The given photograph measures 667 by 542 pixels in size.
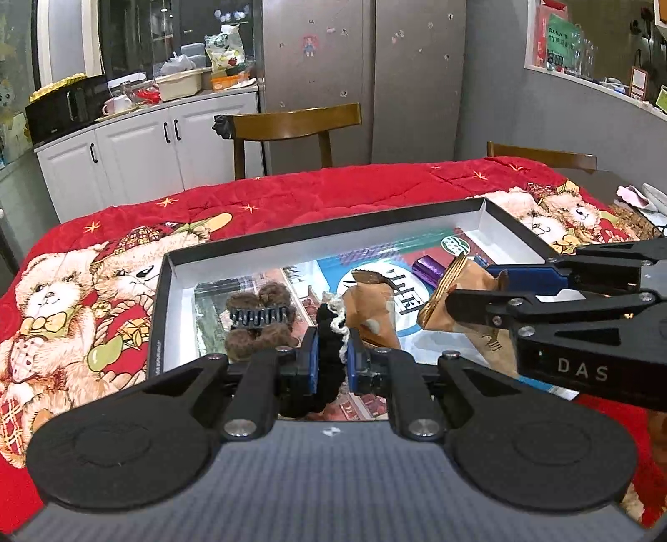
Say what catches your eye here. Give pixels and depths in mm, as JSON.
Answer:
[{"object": "black knitted scrunchie", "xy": [326, 330], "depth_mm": 140}, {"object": "quilted red teddy-bear cloth", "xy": [292, 200], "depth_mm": 378}]

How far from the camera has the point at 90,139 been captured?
1161 mm

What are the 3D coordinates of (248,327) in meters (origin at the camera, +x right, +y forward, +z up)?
(-0.051, 0.179, -0.039)

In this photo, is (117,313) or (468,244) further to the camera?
(468,244)

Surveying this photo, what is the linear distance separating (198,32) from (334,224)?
1947mm

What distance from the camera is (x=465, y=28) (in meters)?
1.05

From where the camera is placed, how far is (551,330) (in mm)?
94

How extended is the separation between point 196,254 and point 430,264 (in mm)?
190

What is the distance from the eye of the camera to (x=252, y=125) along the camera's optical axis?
881 millimetres

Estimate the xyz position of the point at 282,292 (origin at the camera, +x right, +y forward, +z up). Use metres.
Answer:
(-0.033, 0.198, -0.020)

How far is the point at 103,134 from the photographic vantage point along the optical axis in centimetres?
118.1

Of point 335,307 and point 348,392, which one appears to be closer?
point 335,307

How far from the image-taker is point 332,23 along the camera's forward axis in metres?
0.94

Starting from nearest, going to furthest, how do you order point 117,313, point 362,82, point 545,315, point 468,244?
1. point 545,315
2. point 117,313
3. point 468,244
4. point 362,82

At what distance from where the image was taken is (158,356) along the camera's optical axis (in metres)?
0.16

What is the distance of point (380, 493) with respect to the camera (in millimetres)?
41

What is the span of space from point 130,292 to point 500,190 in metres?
0.48

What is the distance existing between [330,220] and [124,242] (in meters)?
0.25
